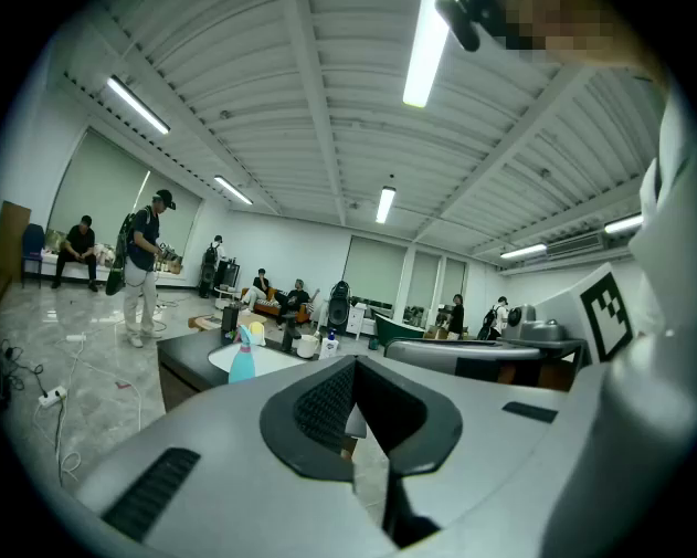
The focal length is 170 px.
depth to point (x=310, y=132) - 1.57 meters
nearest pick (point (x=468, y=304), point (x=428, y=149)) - Point (x=428, y=149)
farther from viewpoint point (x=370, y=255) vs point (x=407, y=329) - Point (x=370, y=255)
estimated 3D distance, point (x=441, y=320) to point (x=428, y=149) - 3.58 meters
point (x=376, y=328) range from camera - 3.66 meters
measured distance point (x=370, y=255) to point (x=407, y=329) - 1.96 meters
